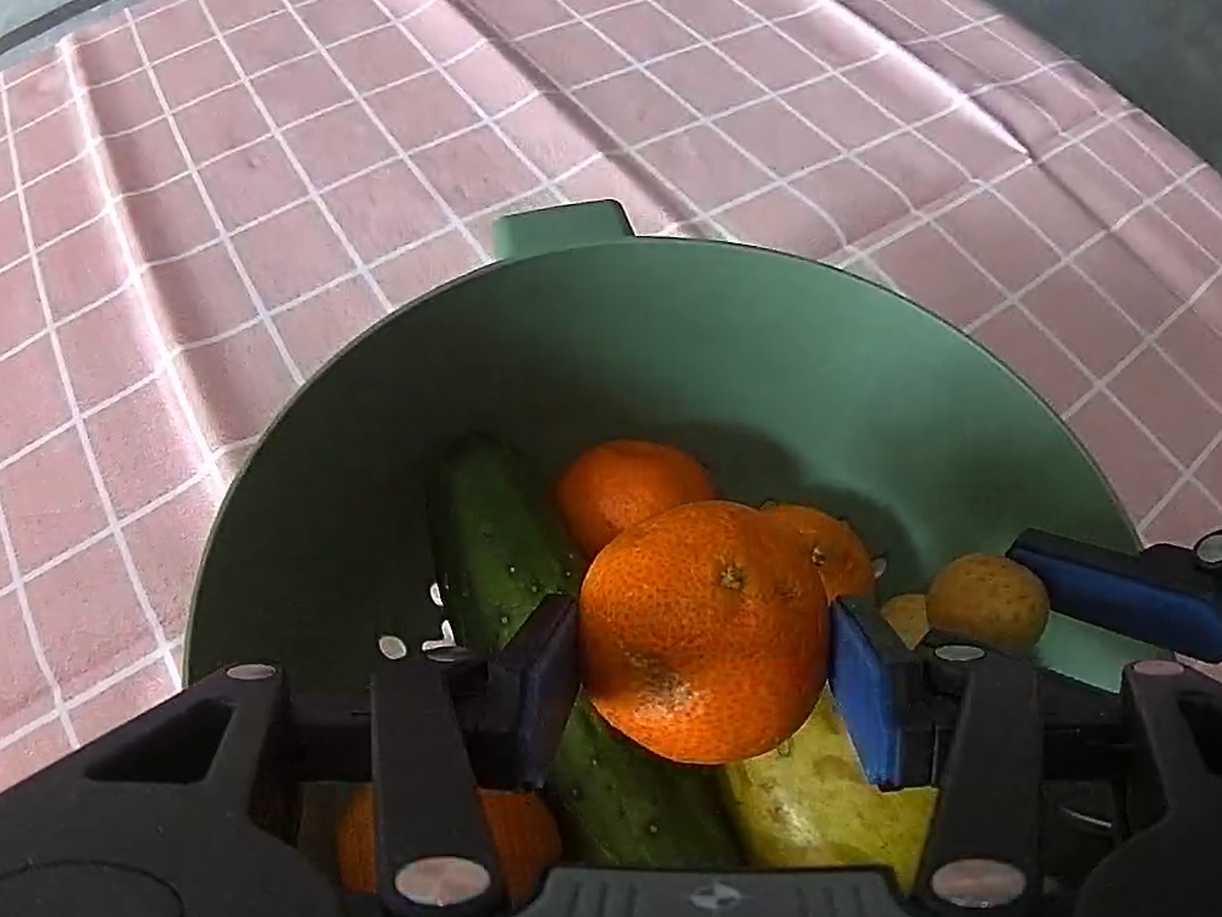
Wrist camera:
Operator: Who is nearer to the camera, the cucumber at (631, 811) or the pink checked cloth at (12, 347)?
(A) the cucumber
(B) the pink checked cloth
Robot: (A)
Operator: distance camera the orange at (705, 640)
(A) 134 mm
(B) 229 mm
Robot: (A)
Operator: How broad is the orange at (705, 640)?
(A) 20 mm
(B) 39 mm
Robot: (B)
